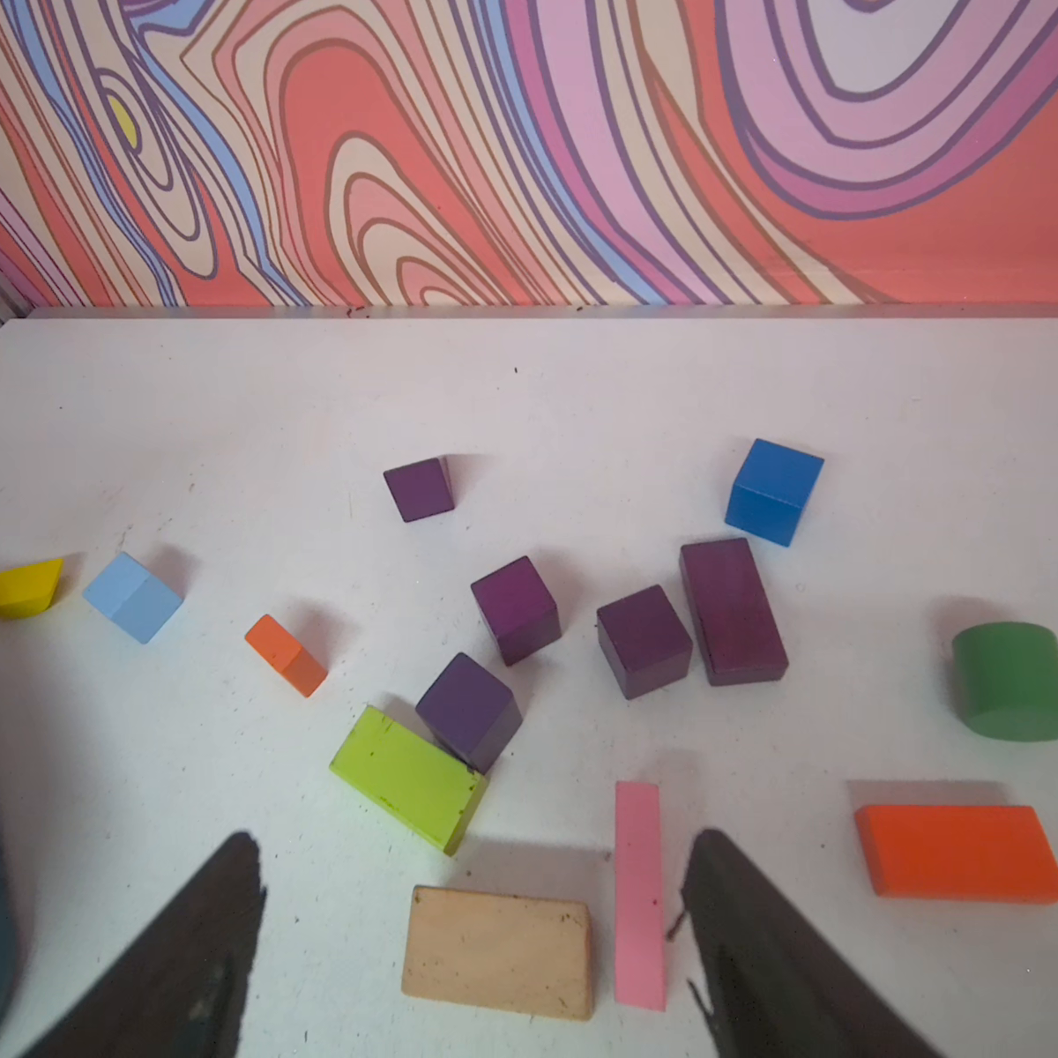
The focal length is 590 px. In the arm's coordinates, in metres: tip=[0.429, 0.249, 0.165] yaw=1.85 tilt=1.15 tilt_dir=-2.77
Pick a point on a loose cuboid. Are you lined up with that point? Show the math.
Loose cuboid: at (731, 612)
Spot straight below the gripper: (548, 955)
Gap right in the picture ≈ 0.086 m
Gap up in the picture ≈ 0.115 m
Picture right, in the arm's axes = (cos(yaw), sin(yaw)) = (cos(1.85), sin(1.85)) = (-0.276, 0.961)
Picture up, in the arm's axes = (-sin(yaw), cos(yaw)) = (-0.961, -0.276)
Move = gap right × picture right + gap up × picture up = 0.086 × (-0.276, 0.961) + 0.115 × (-0.961, -0.276) = (-0.134, 0.051) m
New position = tip + move = (0.429, 0.249) + (-0.134, 0.051) = (0.295, 0.300) m
Distance to move = √((-0.134)² + 0.051²) = 0.143 m
Lined up (within 0.02 m)? 0.143 ≥ 0.02, so no
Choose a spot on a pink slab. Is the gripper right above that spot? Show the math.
Pink slab: at (642, 893)
Spot straight below the gripper: (548, 955)
Gap right in the picture ≈ 0.032 m
Gap up in the picture ≈ 0.016 m
Picture right, in the arm's axes = (cos(yaw), sin(yaw)) = (cos(1.85), sin(1.85)) = (-0.276, 0.961)
Picture up, in the arm's axes = (-sin(yaw), cos(yaw)) = (-0.961, -0.276)
Move = gap right × picture right + gap up × picture up = 0.032 × (-0.276, 0.961) + 0.016 × (-0.961, -0.276) = (-0.024, 0.026) m
New position = tip + move = (0.429, 0.249) + (-0.024, 0.026) = (0.405, 0.275) m
Distance to move = √((-0.024)² + 0.026²) = 0.035 m
Lined up (within 0.02 m)? 0.035 ≥ 0.02, so no
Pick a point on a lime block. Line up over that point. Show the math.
Lime block: at (406, 775)
Spot straight below the gripper: (548, 955)
Gap right in the picture ≈ -0.057 m
Gap up in the picture ≈ 0.060 m
Picture right, in the arm's axes = (cos(yaw), sin(yaw)) = (cos(1.85), sin(1.85)) = (-0.276, 0.961)
Picture up, in the arm's axes = (-sin(yaw), cos(yaw)) = (-0.961, -0.276)
Move = gap right × picture right + gap up × picture up = -0.057 × (-0.276, 0.961) + 0.060 × (-0.961, -0.276) = (-0.042, -0.071) m
New position = tip + move = (0.429, 0.249) + (-0.042, -0.071) = (0.387, 0.178) m
Distance to move = √((-0.042)² + (-0.071)²) = 0.082 m
Lined up before the move (within 0.02 m)? 0.082 ≥ 0.02, so no
